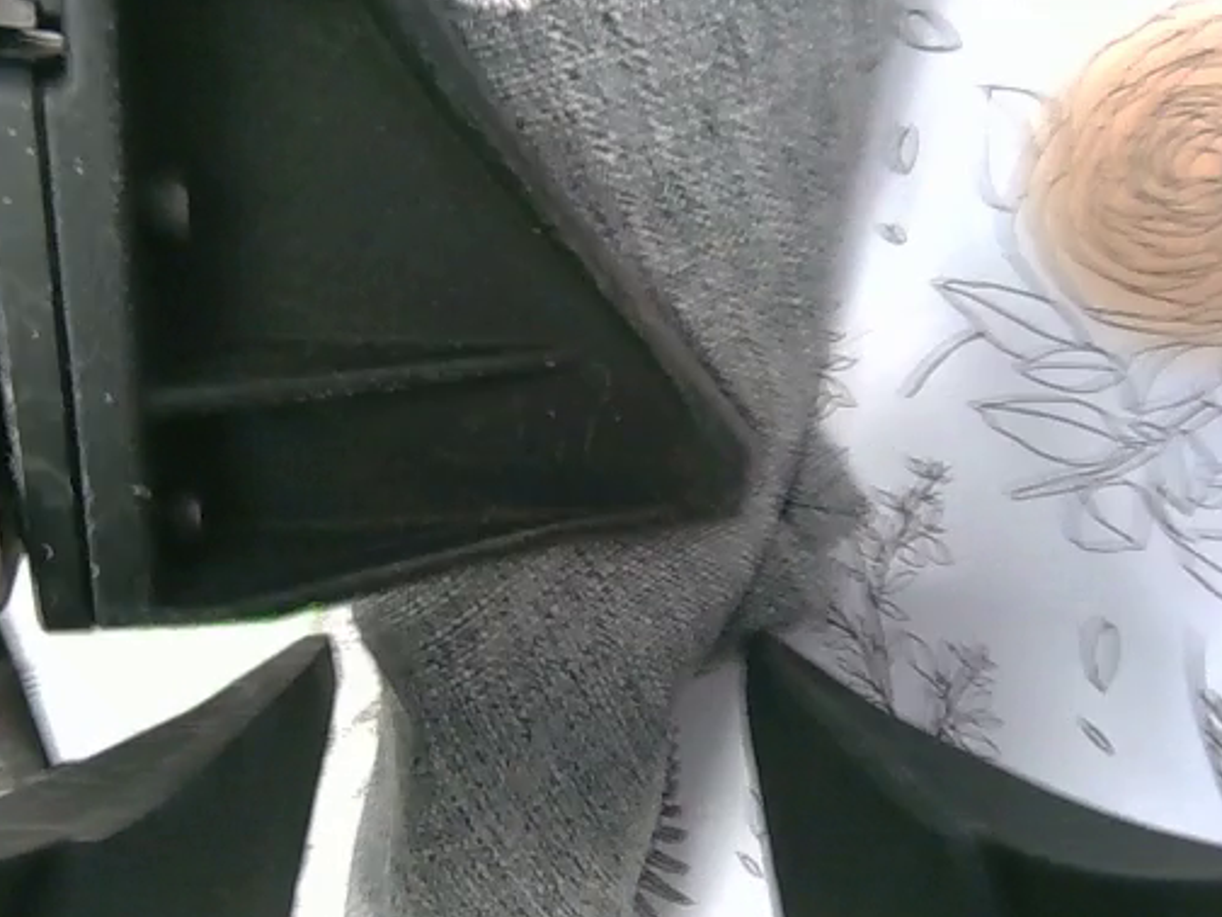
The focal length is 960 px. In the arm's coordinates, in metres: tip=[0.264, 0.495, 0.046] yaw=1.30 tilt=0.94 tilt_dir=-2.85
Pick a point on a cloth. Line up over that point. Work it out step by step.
Cloth: at (687, 86)
Spot straight below the gripper: (537, 657)
Error right in the picture ≈ 0.033 m
Error up in the picture ≈ 0.075 m
Picture right, in the arm's axes = (cos(yaw), sin(yaw)) = (cos(1.30), sin(1.30)) = (0.267, 0.964)
Picture up, in the arm's axes = (-sin(yaw), cos(yaw)) = (-0.964, 0.267)
Move = error right * picture right + error up * picture up = 0.033 * (0.267, 0.964) + 0.075 * (-0.964, 0.267) = (-0.063, 0.052) m
Target = tip + move = (0.264, 0.495) + (-0.063, 0.052) = (0.201, 0.547) m
Distance to move = sqrt((-0.063)^2 + 0.052^2) = 0.082 m
Lined up before the move (within 0.02 m)? 0.082 >= 0.02, so no
